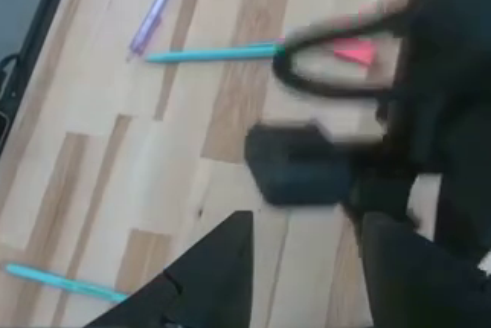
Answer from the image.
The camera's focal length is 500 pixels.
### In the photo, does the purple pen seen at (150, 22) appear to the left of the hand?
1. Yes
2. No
1. Yes

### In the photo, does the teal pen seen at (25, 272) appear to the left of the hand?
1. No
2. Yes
2. Yes

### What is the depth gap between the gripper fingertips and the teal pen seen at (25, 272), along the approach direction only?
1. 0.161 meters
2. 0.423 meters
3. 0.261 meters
3. 0.261 meters

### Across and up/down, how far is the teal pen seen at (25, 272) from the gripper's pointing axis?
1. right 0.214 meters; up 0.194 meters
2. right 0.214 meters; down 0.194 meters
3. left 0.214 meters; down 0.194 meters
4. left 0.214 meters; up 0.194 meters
3. left 0.214 meters; down 0.194 meters

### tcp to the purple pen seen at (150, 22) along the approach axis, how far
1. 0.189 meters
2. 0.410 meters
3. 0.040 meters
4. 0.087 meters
2. 0.410 meters

